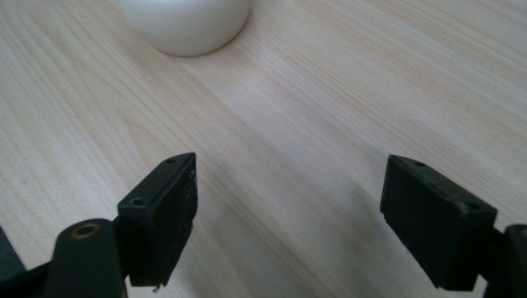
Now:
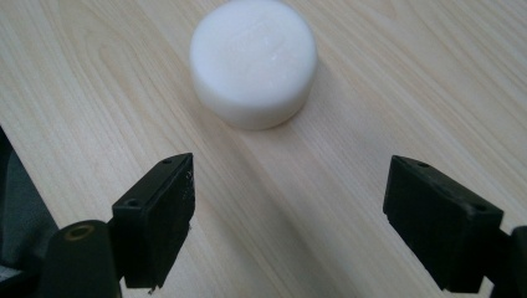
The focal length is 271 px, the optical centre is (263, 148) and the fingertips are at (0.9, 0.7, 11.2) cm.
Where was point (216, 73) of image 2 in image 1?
out of view
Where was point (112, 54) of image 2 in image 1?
[45, 14]
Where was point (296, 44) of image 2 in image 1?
out of view
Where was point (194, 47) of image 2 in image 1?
out of view
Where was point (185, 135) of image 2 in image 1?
[123, 74]
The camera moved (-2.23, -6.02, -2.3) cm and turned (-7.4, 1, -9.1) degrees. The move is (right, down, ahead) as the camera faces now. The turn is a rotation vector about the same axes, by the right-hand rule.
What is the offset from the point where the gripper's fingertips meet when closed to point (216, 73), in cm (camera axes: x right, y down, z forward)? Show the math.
In image 1: out of view, so can't triangulate
Estimated depth ≈ 12.6 cm
Right of the camera = (x - centre x) × depth / focal length = (216 - 263) × 12.6 / 271 = -2.2 cm
Down from the camera = (y - centre y) × depth / focal length = (73 - 148) × 12.6 / 271 = -3.5 cm
Offset = (right, down, depth) - fingertips = (-2.2, -3.5, 12.6) - (0.9, 0.7, 11.2) = (-3.1, -4.2, 1.4) cm
Between the fingers? no
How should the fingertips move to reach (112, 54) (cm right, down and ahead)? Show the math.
In image 1: (45, 14)
Lens distortion: small
With the camera's turn undone = (45, 14) rotated by (7.4, -1, 9.1) degrees = (47, -73)
Parallax in y = -73 - 54 = -127 px
Pixels from centre = -73 - 148 = -221 px
Depth = (focal length × move down - pixels from centre × move ahead) / parallax = (271 × (-6.02) - (-221) × (-2.3)) / (-127) = (-1631.42 - 508.3) / (-127) = -2139.72 / (-127) = 16.8 cm
Right of the camera ≈ -9.4 cm
Down from the camera ≈ -6.0 cm
Offset = (right, down, depth) - fingertips = (-9.4, -6.0, 16.8) - (0.9, 0.7, 11.2) = (-10.3, -6.7, 5.6) cm
Between the fingers? no
